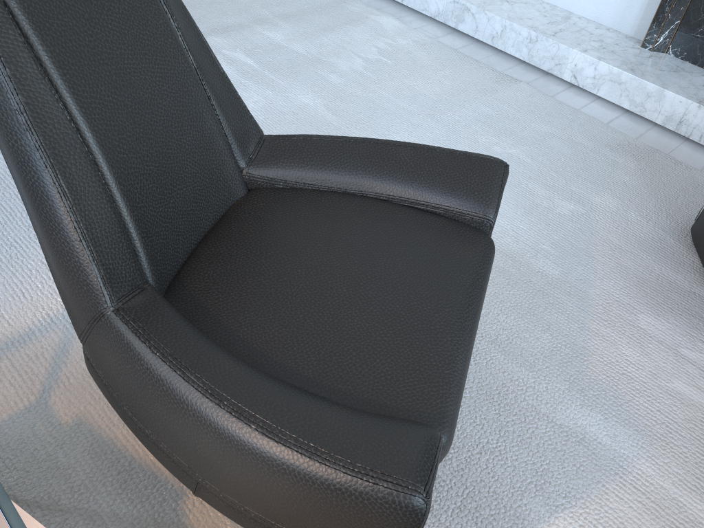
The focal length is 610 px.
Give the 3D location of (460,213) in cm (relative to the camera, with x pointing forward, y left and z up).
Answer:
(124, -22, 5)

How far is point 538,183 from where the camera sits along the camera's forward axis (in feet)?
6.66

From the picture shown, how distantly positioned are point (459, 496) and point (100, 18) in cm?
105

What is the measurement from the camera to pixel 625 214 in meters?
1.94

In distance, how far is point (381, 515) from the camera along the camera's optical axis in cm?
73

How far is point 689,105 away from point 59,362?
228cm

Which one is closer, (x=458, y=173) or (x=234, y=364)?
(x=234, y=364)

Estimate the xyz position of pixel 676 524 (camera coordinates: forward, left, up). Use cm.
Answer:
(118, -63, -55)

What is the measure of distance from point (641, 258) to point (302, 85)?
1338mm

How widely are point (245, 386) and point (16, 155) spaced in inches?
17.3

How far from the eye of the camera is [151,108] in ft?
3.29

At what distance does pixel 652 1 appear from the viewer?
2598mm

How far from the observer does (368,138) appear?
1312 millimetres

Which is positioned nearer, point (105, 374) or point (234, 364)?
point (234, 364)

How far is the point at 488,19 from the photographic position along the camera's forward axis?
109 inches

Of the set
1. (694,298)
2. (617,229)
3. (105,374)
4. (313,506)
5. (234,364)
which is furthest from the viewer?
(617,229)

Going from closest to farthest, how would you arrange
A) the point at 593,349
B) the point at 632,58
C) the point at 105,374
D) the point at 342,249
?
1. the point at 105,374
2. the point at 342,249
3. the point at 593,349
4. the point at 632,58

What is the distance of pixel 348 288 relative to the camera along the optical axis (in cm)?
106

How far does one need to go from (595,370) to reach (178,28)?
1179 millimetres

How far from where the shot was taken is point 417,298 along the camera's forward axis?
1060 mm

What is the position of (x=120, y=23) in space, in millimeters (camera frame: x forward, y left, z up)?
(946, 359, 335)

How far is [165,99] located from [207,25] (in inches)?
69.9

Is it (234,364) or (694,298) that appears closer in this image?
(234,364)
